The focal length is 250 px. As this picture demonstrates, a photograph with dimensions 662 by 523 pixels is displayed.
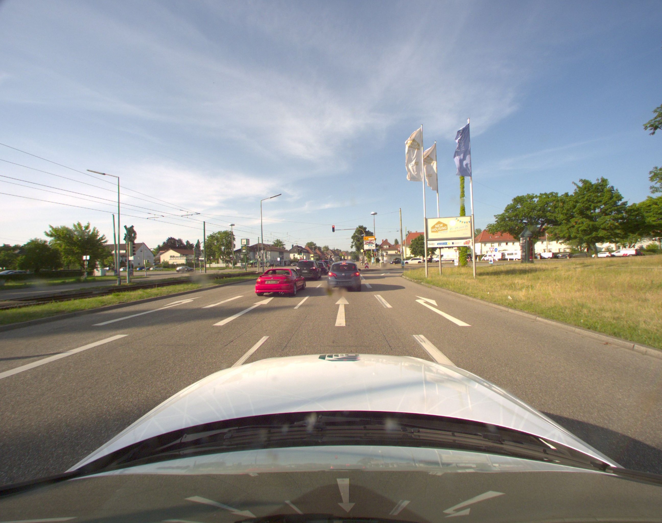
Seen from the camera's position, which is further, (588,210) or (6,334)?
(588,210)

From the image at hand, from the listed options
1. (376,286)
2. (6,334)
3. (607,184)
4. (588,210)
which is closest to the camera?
(6,334)

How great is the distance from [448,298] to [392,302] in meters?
2.57

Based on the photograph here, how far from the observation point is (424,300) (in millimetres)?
9180

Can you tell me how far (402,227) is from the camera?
41072mm

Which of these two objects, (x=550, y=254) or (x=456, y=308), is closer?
(x=456, y=308)

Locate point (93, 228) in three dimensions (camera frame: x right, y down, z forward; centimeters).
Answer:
(-4872, -633, 4981)

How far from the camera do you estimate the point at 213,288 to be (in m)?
14.2

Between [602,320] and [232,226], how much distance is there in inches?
2715

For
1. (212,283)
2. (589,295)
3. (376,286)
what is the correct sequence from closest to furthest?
(589,295) < (376,286) < (212,283)

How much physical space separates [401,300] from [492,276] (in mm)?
13278

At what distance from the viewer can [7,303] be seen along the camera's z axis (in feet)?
38.4

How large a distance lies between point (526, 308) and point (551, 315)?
95cm

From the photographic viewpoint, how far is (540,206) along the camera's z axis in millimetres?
46812

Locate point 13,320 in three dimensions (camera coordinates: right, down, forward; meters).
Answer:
(-7.98, 1.47, 6.14)

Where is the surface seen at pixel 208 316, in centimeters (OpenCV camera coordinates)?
(-356, 157, 696)

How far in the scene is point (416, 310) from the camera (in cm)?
747

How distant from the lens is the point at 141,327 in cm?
592

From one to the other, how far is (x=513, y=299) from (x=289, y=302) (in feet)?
25.5

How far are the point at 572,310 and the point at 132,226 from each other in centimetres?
2656

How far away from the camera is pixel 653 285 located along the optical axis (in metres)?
11.0

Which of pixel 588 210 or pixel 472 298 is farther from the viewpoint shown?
pixel 588 210

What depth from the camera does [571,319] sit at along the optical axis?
567 centimetres
